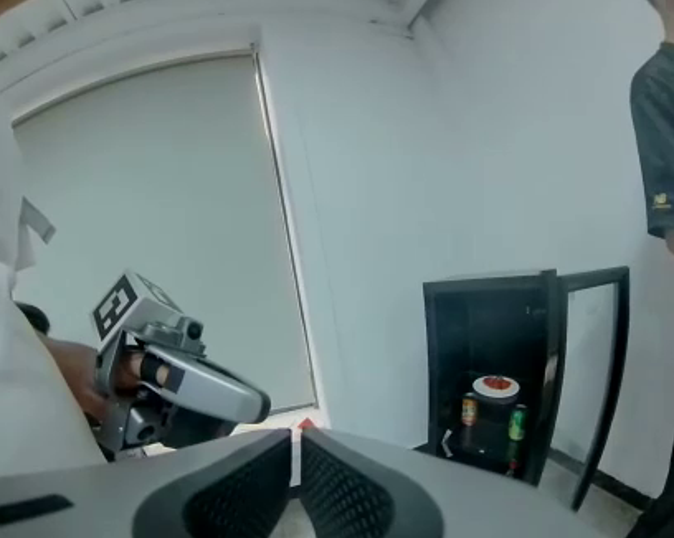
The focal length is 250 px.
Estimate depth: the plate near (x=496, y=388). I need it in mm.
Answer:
713 mm
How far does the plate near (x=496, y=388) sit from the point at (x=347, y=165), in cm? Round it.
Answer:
112 cm
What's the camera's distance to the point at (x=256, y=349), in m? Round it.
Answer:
1.13 m
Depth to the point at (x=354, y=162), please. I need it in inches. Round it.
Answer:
48 in
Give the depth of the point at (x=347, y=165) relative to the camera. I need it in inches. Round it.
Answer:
48 in
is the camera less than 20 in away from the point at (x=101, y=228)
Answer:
no
